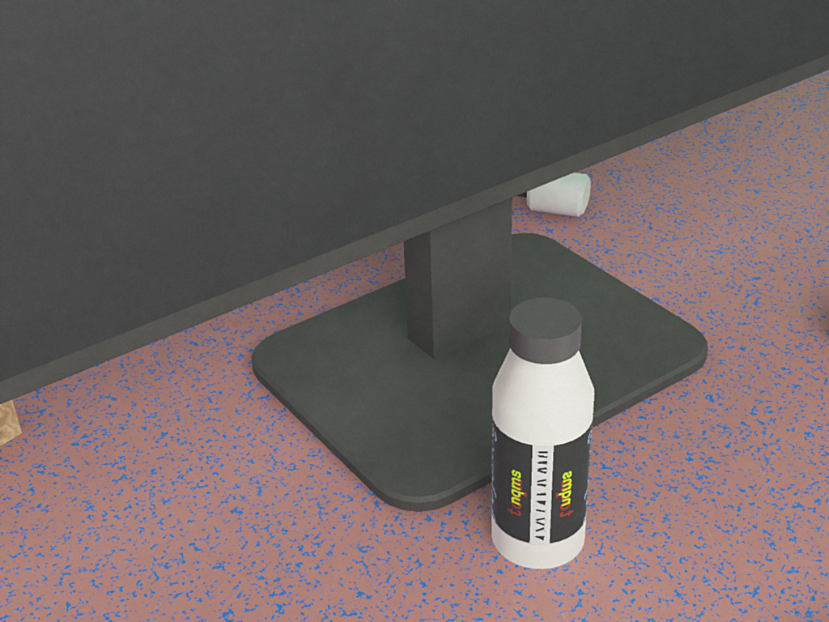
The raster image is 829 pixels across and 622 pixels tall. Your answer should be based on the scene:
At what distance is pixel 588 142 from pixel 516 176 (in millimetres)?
50

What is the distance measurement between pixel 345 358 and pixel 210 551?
14.9cm

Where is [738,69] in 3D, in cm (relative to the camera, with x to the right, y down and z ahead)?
(18.8, -14.0, 71.0)

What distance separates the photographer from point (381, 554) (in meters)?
0.576

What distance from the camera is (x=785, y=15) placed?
0.713m

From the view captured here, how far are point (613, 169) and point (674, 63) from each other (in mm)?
205

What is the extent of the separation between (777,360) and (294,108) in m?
0.320

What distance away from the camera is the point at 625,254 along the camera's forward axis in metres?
0.783

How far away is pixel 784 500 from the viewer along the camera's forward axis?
0.596 meters

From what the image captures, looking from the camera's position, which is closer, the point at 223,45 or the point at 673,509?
the point at 223,45

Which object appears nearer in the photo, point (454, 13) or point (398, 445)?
point (454, 13)

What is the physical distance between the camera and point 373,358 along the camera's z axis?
0.685 meters

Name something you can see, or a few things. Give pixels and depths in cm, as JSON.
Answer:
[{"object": "plug", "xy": [561, 195], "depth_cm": 81.1}]

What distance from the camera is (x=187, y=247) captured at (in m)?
0.536

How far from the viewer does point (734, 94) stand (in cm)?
71.9

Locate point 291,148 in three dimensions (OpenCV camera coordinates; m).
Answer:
(-0.055, -0.072, 0.545)

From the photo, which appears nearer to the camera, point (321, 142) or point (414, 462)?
point (321, 142)

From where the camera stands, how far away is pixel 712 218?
0.817 meters
